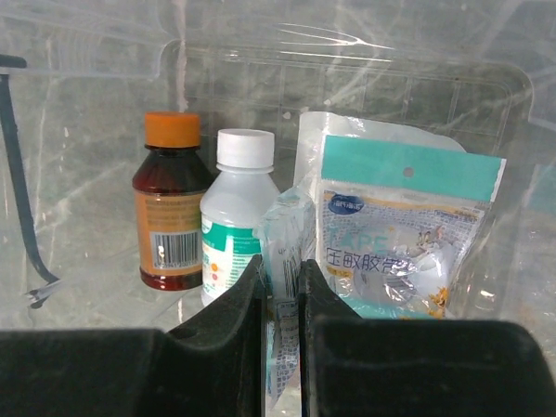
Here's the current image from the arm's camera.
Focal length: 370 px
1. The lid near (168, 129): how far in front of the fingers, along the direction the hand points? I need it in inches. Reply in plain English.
Approximately 2.9 inches.
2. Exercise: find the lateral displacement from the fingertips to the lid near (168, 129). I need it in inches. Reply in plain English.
Roughly 2.7 inches left for the lid near (168, 129).
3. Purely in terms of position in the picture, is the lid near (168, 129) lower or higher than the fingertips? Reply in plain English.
In the picture, the lid near (168, 129) appears higher than the fingertips.
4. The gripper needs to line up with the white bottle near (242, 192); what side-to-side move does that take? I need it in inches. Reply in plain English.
Approximately 1.1 inches left.
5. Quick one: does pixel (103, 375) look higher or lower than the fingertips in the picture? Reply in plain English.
Pixel (103, 375) is lower in the picture.
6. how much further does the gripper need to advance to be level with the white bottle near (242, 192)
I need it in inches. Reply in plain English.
It's 1.7 inches.
